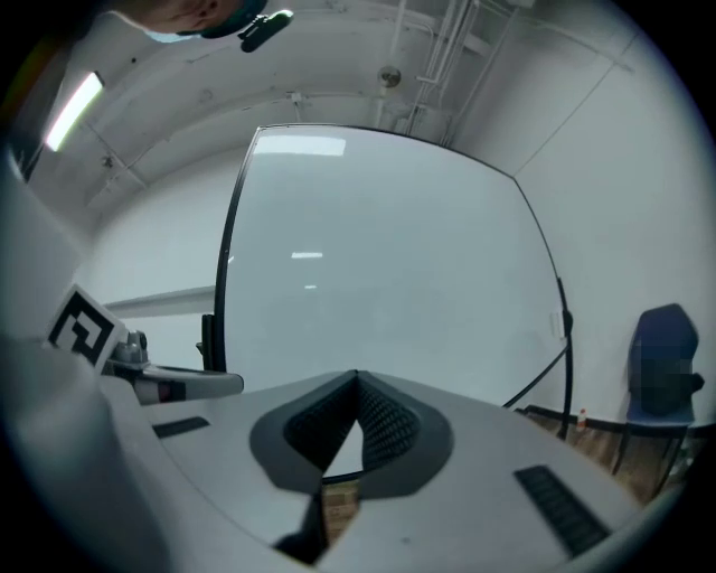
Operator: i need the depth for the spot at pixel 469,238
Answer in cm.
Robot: 42.2
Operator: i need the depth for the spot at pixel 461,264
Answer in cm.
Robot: 39.4
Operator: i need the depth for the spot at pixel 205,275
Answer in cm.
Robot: 97.6
